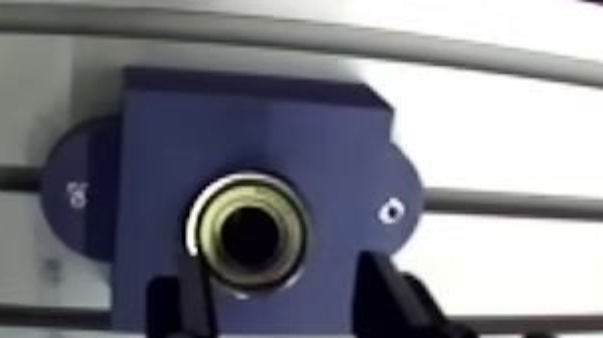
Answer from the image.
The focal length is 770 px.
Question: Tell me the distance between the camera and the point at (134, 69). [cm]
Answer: I'd say 21.3 centimetres.

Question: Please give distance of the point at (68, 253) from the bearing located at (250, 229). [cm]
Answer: About 6.4 centimetres, straight-line.

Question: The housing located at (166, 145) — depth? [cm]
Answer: Maybe 20.2 centimetres.

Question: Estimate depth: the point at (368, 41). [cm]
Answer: That's 23.6 centimetres.

